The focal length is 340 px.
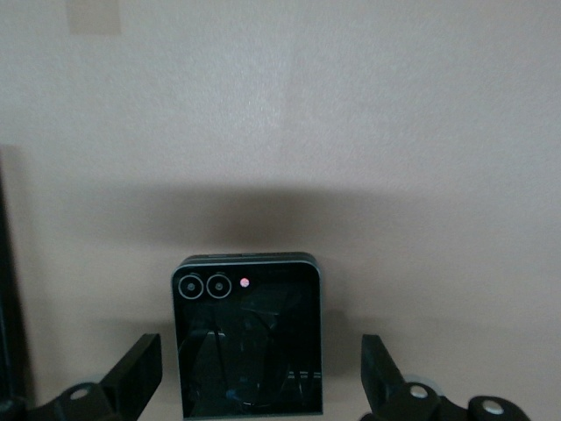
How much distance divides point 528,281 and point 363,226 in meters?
0.094

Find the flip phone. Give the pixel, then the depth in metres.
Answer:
[247,343], 0.158 metres

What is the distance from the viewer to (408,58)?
0.516ft

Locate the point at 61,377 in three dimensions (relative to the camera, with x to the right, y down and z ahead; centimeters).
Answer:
(-11.9, 8.8, 18.1)

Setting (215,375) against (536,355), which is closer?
(215,375)

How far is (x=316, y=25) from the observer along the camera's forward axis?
15.4cm

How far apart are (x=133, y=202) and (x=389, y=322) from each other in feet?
0.476

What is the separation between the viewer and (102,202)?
0.545 ft

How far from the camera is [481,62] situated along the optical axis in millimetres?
158

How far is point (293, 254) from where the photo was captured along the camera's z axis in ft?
0.543

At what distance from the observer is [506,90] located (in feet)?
0.527

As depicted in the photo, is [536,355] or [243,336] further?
[536,355]

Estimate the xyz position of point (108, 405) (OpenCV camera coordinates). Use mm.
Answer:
(-51, 56, 98)

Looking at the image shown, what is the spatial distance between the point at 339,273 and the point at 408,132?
0.077 m

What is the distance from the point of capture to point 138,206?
0.548 ft

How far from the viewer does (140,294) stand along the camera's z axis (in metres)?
0.174

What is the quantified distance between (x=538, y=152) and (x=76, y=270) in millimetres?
239
